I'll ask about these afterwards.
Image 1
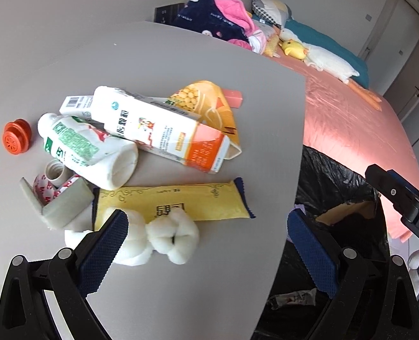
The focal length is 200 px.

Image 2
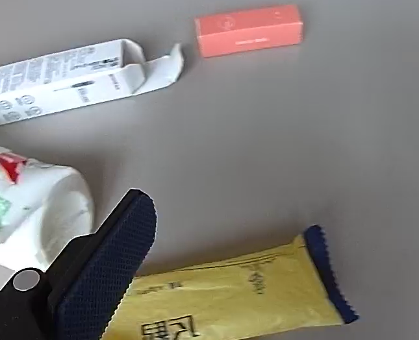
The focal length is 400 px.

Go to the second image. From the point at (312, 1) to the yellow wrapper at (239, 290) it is 0.21m.
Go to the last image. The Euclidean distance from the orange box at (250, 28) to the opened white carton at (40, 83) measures 0.13m.
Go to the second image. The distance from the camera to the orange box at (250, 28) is 0.23m.
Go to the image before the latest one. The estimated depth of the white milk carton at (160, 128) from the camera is 0.17m.
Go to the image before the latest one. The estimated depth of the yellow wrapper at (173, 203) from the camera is 0.16m.
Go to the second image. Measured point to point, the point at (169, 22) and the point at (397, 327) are 0.24m apart.
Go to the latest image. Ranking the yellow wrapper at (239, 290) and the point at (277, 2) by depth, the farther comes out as the point at (277, 2).
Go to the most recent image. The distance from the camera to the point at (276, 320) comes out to 0.15m.
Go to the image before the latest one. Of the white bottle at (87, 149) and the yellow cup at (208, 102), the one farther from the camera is the yellow cup.
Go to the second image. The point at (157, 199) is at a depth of 0.21m.
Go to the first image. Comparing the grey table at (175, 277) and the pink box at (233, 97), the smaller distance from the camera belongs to the grey table.
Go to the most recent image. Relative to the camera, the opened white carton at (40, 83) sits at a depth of 0.22m.
